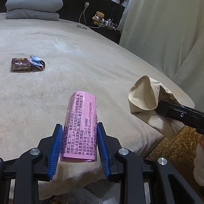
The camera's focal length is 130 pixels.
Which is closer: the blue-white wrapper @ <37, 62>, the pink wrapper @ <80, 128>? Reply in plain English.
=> The pink wrapper.
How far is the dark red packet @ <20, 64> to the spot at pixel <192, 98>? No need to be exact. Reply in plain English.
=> About 146 cm, straight-line.
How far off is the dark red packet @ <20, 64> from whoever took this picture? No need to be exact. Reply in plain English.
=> Approximately 28 cm.
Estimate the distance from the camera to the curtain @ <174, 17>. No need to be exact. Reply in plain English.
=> 116 cm or so.
